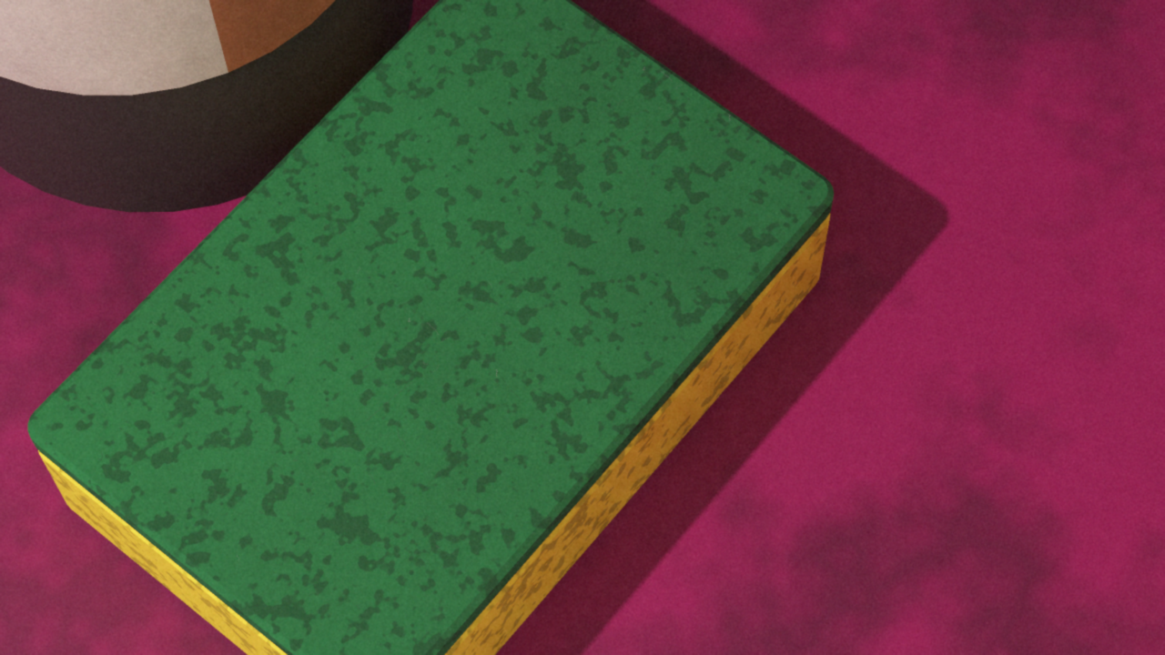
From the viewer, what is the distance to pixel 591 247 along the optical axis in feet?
1.283

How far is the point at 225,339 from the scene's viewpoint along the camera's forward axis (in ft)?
1.264

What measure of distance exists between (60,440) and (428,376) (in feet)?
0.184

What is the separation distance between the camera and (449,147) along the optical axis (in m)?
0.399

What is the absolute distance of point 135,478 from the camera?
0.376 m

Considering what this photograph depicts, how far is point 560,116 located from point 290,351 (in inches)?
2.29

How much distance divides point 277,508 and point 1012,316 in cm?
13.0

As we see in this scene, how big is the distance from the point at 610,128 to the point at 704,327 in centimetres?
3.8

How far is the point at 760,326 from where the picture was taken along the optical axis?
406 mm

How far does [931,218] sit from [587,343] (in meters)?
0.076

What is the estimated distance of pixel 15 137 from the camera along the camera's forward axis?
41.6 cm

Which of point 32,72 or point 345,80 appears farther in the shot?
point 345,80

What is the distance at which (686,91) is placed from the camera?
15.86 inches

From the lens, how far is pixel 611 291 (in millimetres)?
388

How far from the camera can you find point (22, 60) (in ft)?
1.271

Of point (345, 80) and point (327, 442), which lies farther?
point (345, 80)

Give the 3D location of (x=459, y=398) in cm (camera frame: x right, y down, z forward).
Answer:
(-1.9, 1.1, 38.1)

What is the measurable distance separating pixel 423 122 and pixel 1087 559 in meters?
0.127

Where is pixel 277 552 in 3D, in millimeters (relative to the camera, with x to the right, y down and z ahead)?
(-45, 33, 370)

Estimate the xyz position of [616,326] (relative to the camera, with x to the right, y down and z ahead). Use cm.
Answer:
(0.5, 0.0, 38.6)
